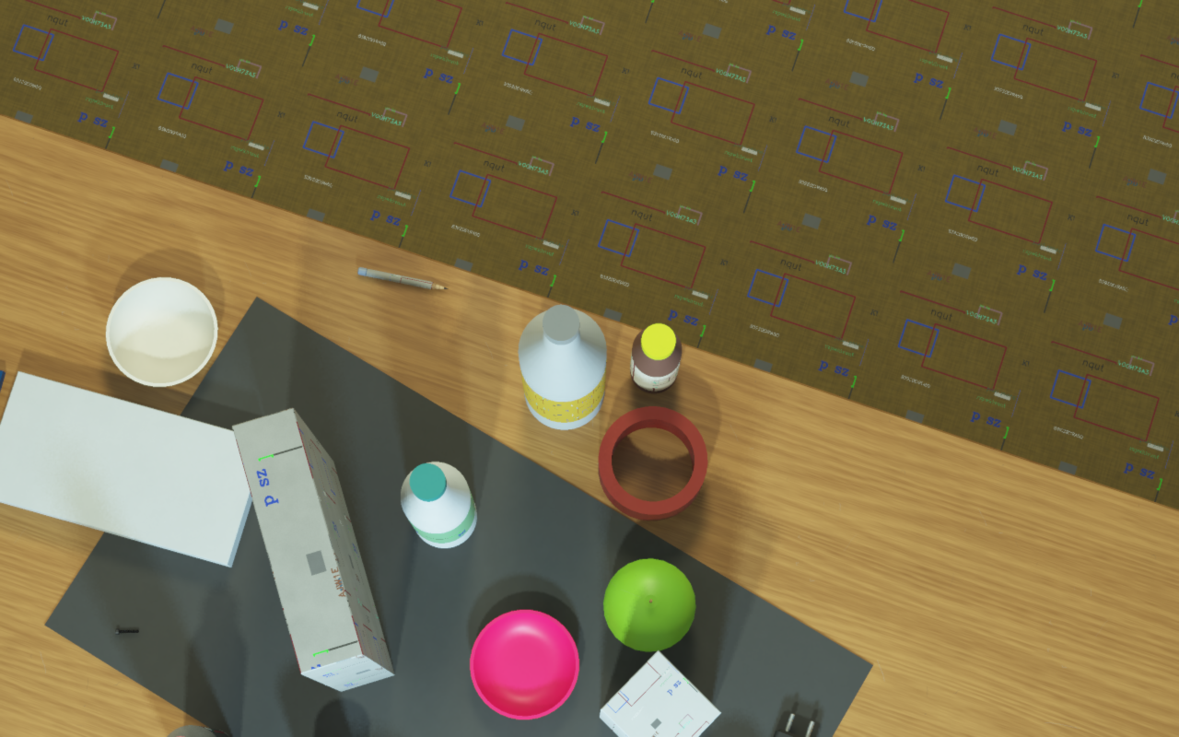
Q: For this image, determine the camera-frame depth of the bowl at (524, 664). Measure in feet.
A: about 6.7 feet
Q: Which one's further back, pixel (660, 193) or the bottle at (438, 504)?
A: pixel (660, 193)
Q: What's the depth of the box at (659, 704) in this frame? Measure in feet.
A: about 6.1 feet
